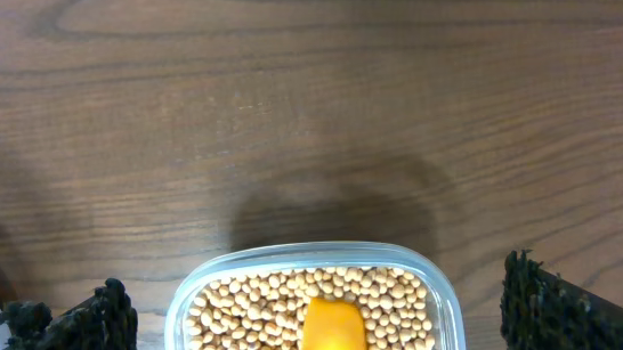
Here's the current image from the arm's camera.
| more distant: pixel column 433, row 331 or pixel column 210, row 60 | Pixel column 210, row 60 |
| camera-to-pixel column 229, row 232 distance | 27.1 cm |
| pixel column 94, row 35 range from camera | 26.9 cm |
| pixel column 24, row 289 distance from lens | 27.8 cm |
| farther from viewpoint pixel column 516, row 41 vs pixel column 415, row 334 | Pixel column 516, row 41 |
| pixel column 516, row 41 ↔ pixel column 229, row 232 distance | 24.3 cm |
